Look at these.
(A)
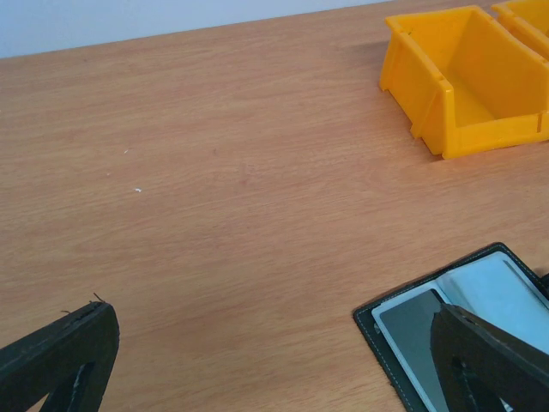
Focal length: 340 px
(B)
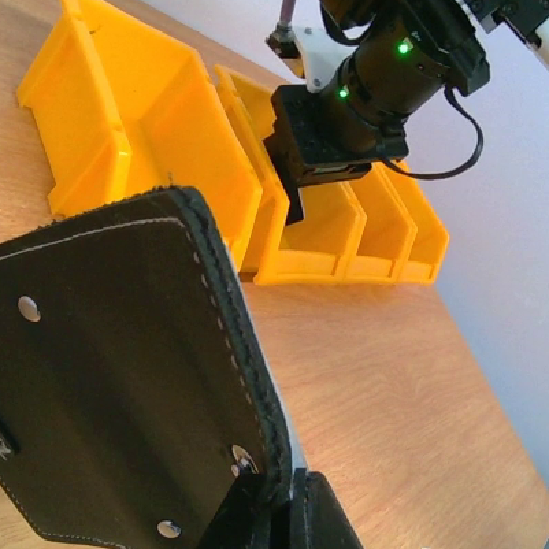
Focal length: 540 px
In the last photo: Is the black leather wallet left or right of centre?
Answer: Left.
